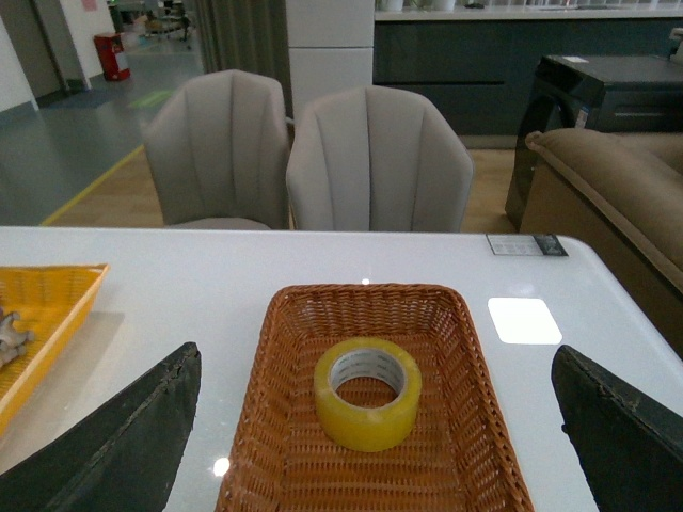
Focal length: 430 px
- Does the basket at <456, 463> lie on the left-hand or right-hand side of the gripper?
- Right
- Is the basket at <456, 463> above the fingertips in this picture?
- No
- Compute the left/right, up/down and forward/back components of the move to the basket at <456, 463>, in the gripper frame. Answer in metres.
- Right: 0.105 metres; down: 0.313 metres; forward: 0.186 metres
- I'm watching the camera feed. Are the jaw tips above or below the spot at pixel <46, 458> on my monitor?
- Above
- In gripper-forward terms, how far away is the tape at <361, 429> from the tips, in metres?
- 0.193 metres
